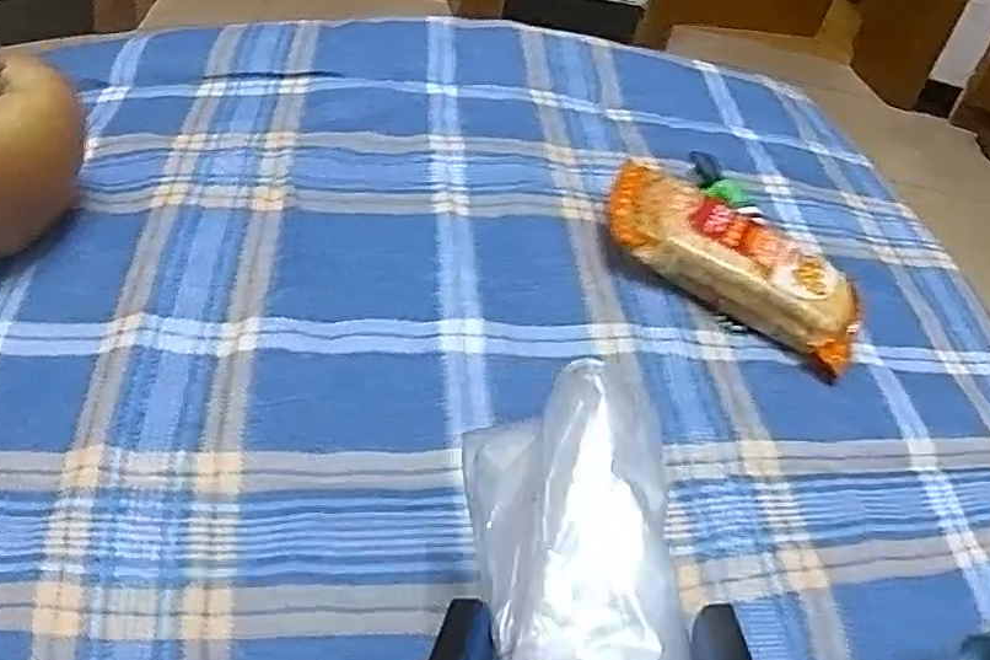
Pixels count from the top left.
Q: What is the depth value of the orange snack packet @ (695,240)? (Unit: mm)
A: roughly 245 mm
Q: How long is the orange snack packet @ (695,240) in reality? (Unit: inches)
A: roughly 3.9 in
